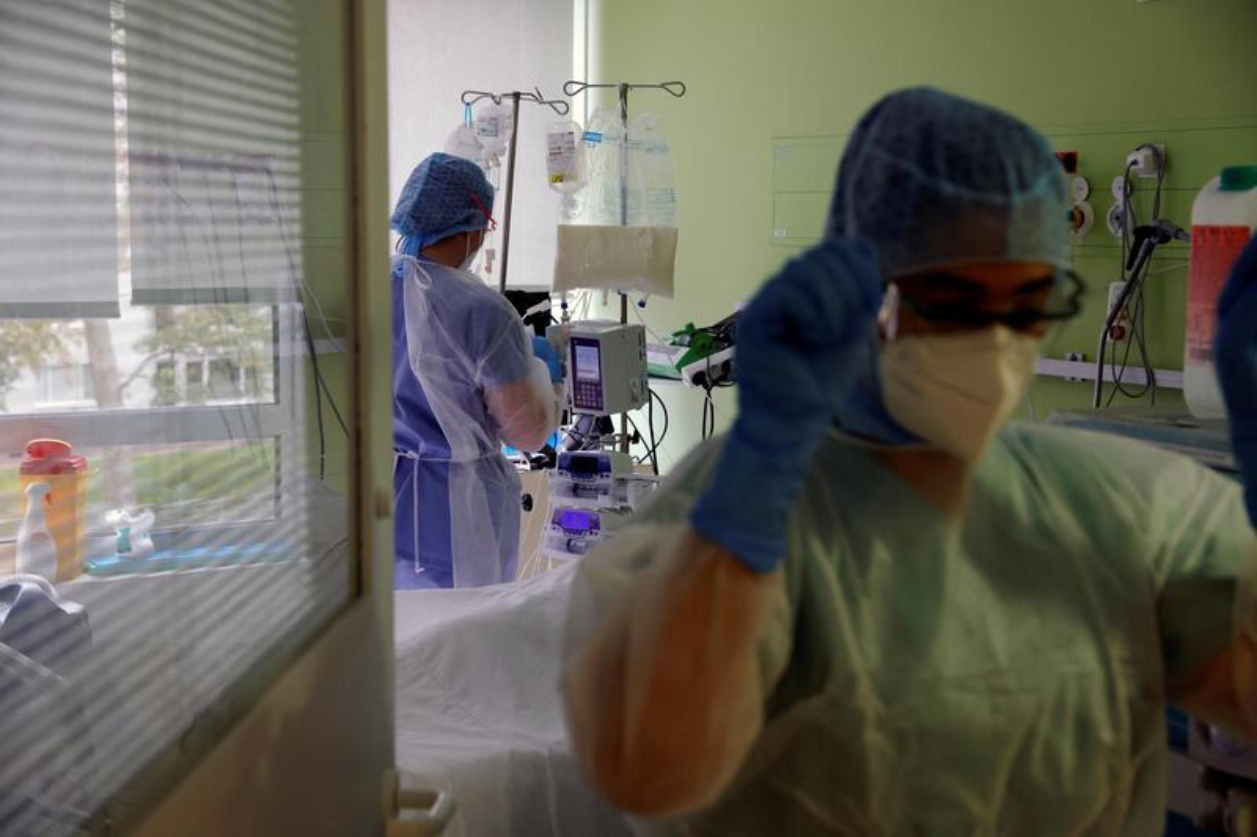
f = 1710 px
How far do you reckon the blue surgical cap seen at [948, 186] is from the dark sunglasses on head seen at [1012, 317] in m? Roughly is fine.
0.1
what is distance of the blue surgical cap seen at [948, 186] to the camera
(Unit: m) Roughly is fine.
1.3
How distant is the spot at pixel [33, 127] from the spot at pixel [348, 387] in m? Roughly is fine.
0.5
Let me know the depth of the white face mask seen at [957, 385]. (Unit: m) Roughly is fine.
1.3
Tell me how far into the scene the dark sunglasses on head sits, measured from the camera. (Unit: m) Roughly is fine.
1.3
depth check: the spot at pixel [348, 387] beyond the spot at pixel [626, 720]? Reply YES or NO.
YES
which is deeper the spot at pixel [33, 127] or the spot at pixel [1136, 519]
spot at pixel [1136, 519]
